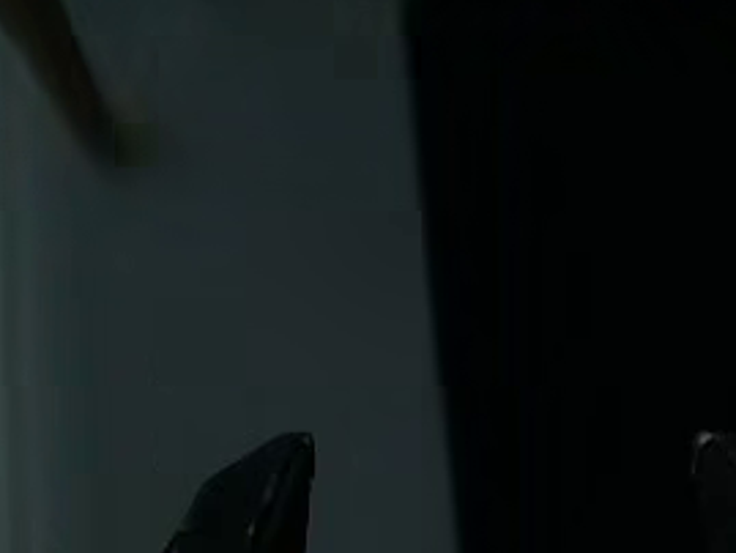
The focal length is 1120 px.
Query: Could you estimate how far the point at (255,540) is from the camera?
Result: Maybe 89 millimetres.
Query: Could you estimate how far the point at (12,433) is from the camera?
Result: Maybe 708 millimetres.
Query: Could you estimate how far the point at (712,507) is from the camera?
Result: Maybe 106 millimetres.
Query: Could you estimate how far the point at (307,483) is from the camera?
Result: Maybe 103 millimetres.
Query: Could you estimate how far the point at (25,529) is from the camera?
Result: Maybe 685 millimetres.
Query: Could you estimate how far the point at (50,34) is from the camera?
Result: Maybe 653 millimetres.
